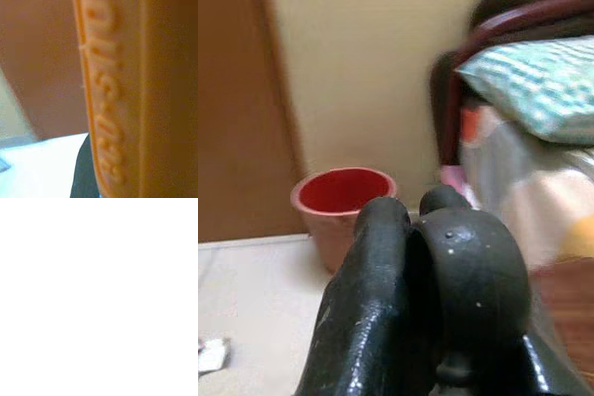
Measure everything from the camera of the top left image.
1. depth check: the orange handle at (160, 76) beyond the spot at (106, 181)? Answer yes or no.
No
2. does the spot at (112, 162) sit further than 10 cm away from the lens
Answer yes or no.
No
3. Judge whether the spot at (175, 186) lies more than 3 cm away from the camera. Answer yes or no.
Yes
4. What's the camera's distance to the spot at (156, 117)? Roughly is fine. Reply in plain English.
Roughly 5 cm.
5. Tell me the distance from the viewpoint to the spot at (137, 27). Roughly is fine. Reply in plain English.
5 cm or so.
6. How far does the camera sit from the spot at (114, 130)? Roughly is fine. Reply in plain English.
The spot at (114, 130) sits about 6 cm away.
